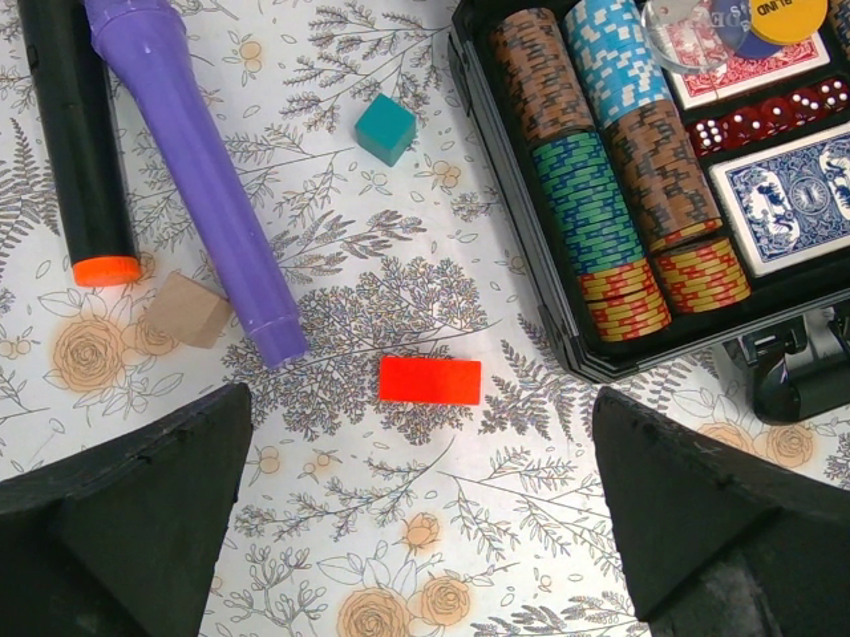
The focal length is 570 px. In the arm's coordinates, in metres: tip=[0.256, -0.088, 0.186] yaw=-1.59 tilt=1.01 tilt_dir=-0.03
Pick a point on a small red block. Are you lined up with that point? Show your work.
Small red block: at (429, 380)
Going straight down, the gripper lands at: (413, 399)
Offset right in the image ≈ 0.009 m
Offset up in the image ≈ 0.011 m
Image right, in the arm's axes = (cos(yaw), sin(yaw)) = (cos(-1.59), sin(-1.59)) = (-0.019, -1.000)
Image up, in the arm's axes = (-sin(yaw), cos(yaw)) = (1.000, -0.019)
Move = offset right * image right + offset up * image up = 0.009 * (-0.019, -1.000) + 0.011 * (1.000, -0.019) = (0.011, -0.009) m
Goal = tip + move = (0.256, -0.088) + (0.011, -0.009) = (0.267, -0.097) m
Distance to move = sqrt(0.011^2 + (-0.009)^2) = 0.014 m
Lined up (within 0.02 m)? 0.014 < 0.02, so yes
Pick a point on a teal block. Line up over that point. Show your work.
Teal block: at (387, 129)
Going straight down, the gripper lands at: (413, 399)
Offset right in the image ≈ -0.015 m
Offset up in the image ≈ 0.147 m
Image right, in the arm's axes = (cos(yaw), sin(yaw)) = (cos(-1.59), sin(-1.59)) = (-0.019, -1.000)
Image up, in the arm's axes = (-sin(yaw), cos(yaw)) = (1.000, -0.019)
Move = offset right * image right + offset up * image up = -0.015 * (-0.019, -1.000) + 0.147 * (1.000, -0.019) = (0.147, 0.012) m
Goal = tip + move = (0.256, -0.088) + (0.147, 0.012) = (0.403, -0.076) m
Distance to move = sqrt(0.147^2 + 0.012^2) = 0.147 m
Already lined up (within 0.02 m)? 0.147 >= 0.02, so no
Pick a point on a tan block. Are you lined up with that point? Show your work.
Tan block: at (187, 308)
Going straight down, the gripper lands at: (413, 399)
Offset right in the image ≈ -0.117 m
Offset up in the image ≈ 0.047 m
Image right, in the arm's axes = (cos(yaw), sin(yaw)) = (cos(-1.59), sin(-1.59)) = (-0.019, -1.000)
Image up, in the arm's axes = (-sin(yaw), cos(yaw)) = (1.000, -0.019)
Move = offset right * image right + offset up * image up = -0.117 * (-0.019, -1.000) + 0.047 * (1.000, -0.019) = (0.049, 0.116) m
Goal = tip + move = (0.256, -0.088) + (0.049, 0.116) = (0.305, 0.028) m
Distance to move = sqrt(0.049^2 + 0.116^2) = 0.126 m
Lined up (within 0.02 m)? 0.126 >= 0.02, so no
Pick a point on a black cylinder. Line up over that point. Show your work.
Black cylinder: at (79, 132)
Going straight down, the gripper lands at: (413, 399)
Offset right in the image ≈ -0.182 m
Offset up in the image ≈ 0.143 m
Image right, in the arm's axes = (cos(yaw), sin(yaw)) = (cos(-1.59), sin(-1.59)) = (-0.019, -1.000)
Image up, in the arm's axes = (-sin(yaw), cos(yaw)) = (1.000, -0.019)
Move = offset right * image right + offset up * image up = -0.182 * (-0.019, -1.000) + 0.143 * (1.000, -0.019) = (0.146, 0.179) m
Goal = tip + move = (0.256, -0.088) + (0.146, 0.179) = (0.402, 0.091) m
Distance to move = sqrt(0.146^2 + 0.179^2) = 0.231 m
Already lined up (within 0.02 m)? 0.231 >= 0.02, so no
